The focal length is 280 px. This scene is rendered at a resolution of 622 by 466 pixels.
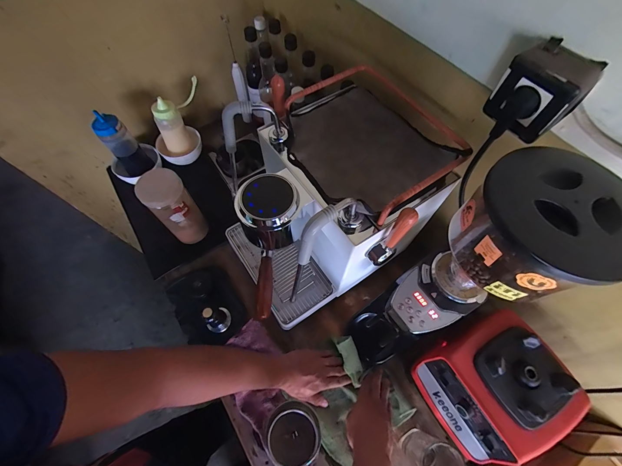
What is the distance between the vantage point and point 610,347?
1.520 feet

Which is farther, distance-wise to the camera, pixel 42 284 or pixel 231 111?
pixel 42 284

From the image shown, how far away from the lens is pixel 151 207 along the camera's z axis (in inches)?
22.31

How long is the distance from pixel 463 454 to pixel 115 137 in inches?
38.90

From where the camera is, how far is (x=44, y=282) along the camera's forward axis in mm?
1306

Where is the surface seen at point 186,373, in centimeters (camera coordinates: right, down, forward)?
(-17.3, 19.5, 38.3)

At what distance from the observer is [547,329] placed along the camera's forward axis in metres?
0.550

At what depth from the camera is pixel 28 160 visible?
70.5cm

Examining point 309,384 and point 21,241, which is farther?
point 21,241

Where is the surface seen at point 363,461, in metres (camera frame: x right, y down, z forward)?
(0.080, 0.351, 0.423)

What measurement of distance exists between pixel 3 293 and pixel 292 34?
1.654 meters

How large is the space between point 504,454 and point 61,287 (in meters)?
1.738

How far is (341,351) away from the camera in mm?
609

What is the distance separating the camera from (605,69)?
0.969 ft

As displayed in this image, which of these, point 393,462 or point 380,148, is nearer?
point 380,148

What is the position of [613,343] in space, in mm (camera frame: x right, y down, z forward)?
(499, 182, 456)

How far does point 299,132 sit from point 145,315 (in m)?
1.294

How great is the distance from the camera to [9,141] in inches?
25.63

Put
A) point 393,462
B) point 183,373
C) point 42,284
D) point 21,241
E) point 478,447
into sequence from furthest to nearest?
point 21,241 → point 42,284 → point 393,462 → point 478,447 → point 183,373

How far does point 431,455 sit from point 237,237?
1.998 feet

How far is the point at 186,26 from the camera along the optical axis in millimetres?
625

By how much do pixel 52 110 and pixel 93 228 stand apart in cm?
119.1

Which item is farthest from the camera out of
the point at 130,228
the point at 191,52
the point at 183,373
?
the point at 130,228
